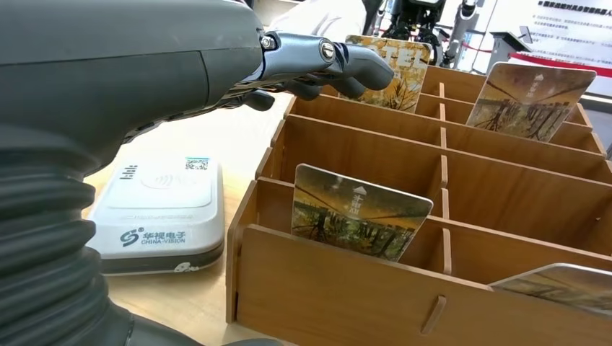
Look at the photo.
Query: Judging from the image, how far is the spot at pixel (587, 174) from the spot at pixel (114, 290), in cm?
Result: 26.3 cm.
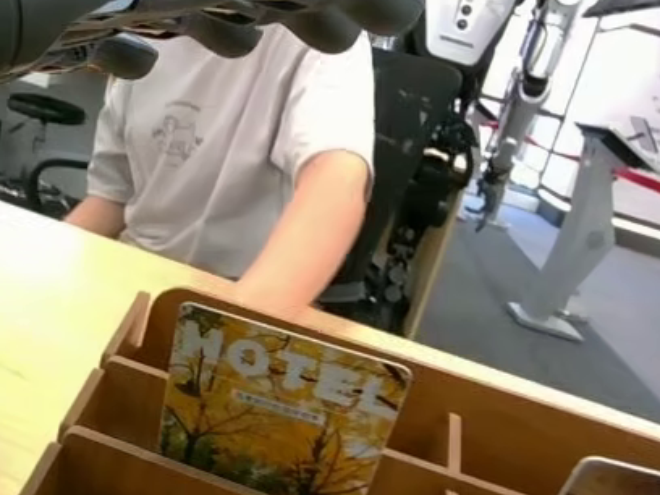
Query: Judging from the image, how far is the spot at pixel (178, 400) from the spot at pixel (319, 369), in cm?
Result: 3.7 cm.
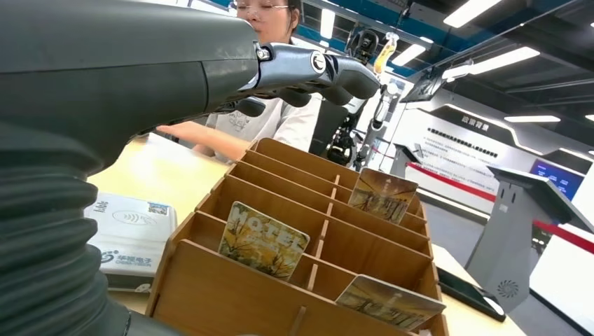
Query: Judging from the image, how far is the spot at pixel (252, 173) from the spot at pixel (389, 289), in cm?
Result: 15.7 cm.
